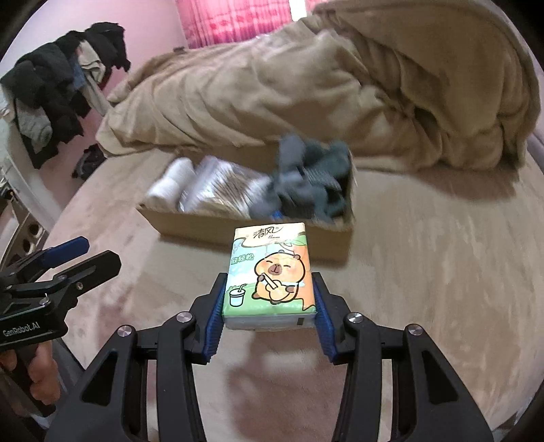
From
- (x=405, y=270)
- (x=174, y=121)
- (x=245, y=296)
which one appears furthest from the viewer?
(x=174, y=121)

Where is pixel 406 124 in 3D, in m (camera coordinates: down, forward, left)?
(-0.171, 0.278, -0.239)

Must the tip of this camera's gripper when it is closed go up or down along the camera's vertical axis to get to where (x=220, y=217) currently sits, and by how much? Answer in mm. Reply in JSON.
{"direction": "up", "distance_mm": 42}

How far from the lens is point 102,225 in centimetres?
32.3

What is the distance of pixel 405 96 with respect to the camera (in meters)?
0.241

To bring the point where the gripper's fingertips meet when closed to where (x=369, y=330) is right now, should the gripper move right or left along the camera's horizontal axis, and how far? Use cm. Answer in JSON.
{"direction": "right", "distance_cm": 3.7}

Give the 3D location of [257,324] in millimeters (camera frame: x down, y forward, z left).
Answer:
(49, 94, 5)

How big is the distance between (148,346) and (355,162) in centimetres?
35.2

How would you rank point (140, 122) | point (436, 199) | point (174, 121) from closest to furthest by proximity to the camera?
point (436, 199) → point (174, 121) → point (140, 122)

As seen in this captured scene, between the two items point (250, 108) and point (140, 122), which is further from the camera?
point (140, 122)

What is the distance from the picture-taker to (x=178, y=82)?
362 mm

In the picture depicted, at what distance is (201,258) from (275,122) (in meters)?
0.230

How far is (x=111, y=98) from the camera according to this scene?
18.32 inches

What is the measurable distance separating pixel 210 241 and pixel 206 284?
0.179ft

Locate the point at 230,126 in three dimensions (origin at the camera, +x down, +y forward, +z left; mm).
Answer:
(-176, 350, 71)

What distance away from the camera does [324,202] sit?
220 mm

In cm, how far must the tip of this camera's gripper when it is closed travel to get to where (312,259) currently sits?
10.5

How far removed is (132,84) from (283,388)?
82.6cm

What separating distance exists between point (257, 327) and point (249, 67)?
389 millimetres

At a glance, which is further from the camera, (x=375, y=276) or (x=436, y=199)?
(x=436, y=199)

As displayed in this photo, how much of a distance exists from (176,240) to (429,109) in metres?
0.437

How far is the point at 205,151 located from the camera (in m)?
0.290

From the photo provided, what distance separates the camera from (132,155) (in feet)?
1.644

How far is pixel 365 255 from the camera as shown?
0.720ft

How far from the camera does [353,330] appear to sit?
6.8cm

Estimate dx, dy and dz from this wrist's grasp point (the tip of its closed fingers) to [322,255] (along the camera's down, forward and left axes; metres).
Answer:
(-0.003, 0.082, -0.054)

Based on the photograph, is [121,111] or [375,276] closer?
[375,276]
